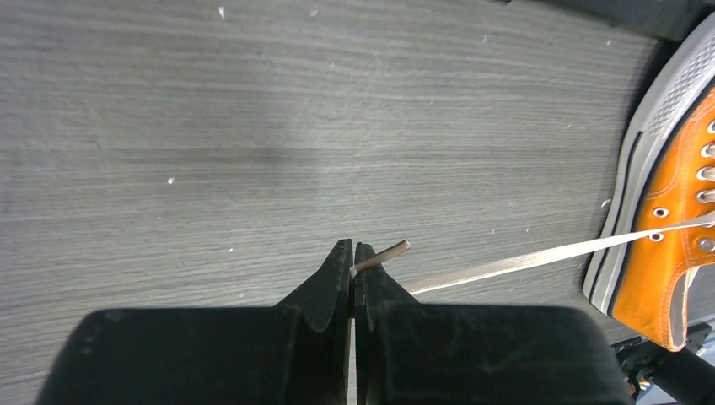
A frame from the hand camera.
Input: Check the photo: how much farther is the point at (x=636, y=64) than the point at (x=197, y=175) (millimeters)? Just the number.
Output: 78
Input: What depth would a depth sensor at the camera report for the point at (x=565, y=113) (millimeters)? Just the number.
Output: 234
Input: how far is the point at (x=217, y=224) from the point at (x=636, y=64) in real life
[millimeters] Just the number.
Output: 280
Input: Report the depth value at the point at (x=546, y=271). [millimeters] Just the number.
Output: 305
Input: How far apart, point to point, are the point at (x=565, y=113) and the point at (x=546, y=271) (millimeters)? Just the number.
Output: 138
Input: What's the difference between how far the point at (x=340, y=195) is and how far the point at (x=27, y=143) is from the camera (millimeters)? Just the number.
Output: 61
Input: How far back from the lens is the point at (x=217, y=224) (millimeters)? Just the number.
Output: 176
